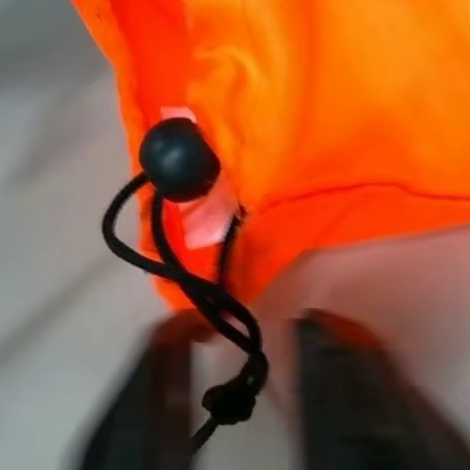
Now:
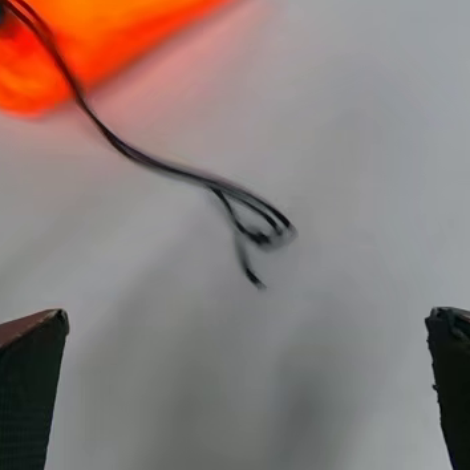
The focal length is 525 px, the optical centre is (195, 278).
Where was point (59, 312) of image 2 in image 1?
on the gripper
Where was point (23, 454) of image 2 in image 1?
on the gripper
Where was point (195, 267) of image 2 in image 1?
out of view
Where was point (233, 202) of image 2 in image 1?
out of view
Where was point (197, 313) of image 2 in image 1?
out of view
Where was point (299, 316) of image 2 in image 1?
out of view
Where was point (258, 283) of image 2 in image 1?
out of view
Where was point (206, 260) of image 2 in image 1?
out of view
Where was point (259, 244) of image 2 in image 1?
out of view
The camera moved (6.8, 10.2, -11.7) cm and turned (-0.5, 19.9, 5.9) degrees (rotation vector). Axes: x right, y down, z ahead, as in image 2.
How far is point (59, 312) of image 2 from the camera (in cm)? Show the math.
Match in image 1: it moves with the camera, so can't triangulate
Depth by eye ≈ 10.0 cm
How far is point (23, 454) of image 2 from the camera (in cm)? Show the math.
Match in image 1: it moves with the camera, so can't triangulate
Depth by eye ≈ 7.8 cm
